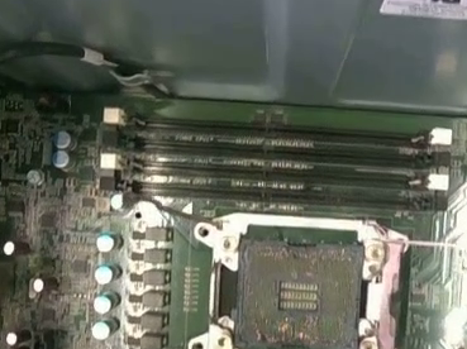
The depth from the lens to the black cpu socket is 243 millimetres.
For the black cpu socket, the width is 59 millimetres.
